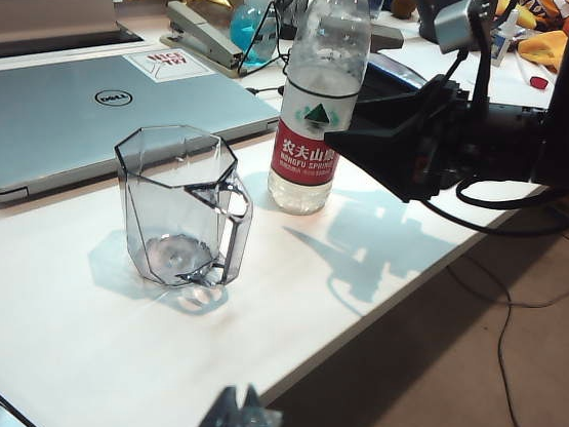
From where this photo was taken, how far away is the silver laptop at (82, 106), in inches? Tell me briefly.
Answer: Relative to the camera, the silver laptop at (82, 106) sits at a depth of 20 in.
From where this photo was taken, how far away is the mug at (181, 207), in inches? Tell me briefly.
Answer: Relative to the camera, the mug at (181, 207) sits at a depth of 12 in.
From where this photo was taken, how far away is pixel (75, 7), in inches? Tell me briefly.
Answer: Relative to the camera, pixel (75, 7) sits at a depth of 28 in.
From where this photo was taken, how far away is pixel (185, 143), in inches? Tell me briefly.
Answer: Relative to the camera, pixel (185, 143) sits at a depth of 14 in.
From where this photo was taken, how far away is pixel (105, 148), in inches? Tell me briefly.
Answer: Relative to the camera, pixel (105, 148) sits at a depth of 18 in.
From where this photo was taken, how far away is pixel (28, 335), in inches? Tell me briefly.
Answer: Relative to the camera, pixel (28, 335) sits at a depth of 12 in.
